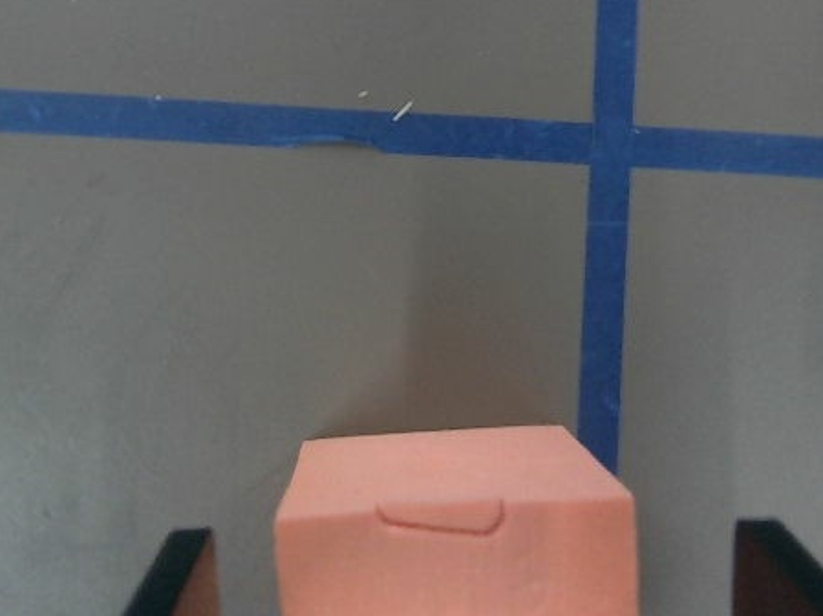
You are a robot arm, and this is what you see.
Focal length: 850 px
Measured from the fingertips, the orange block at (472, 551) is 2.1 cm away.
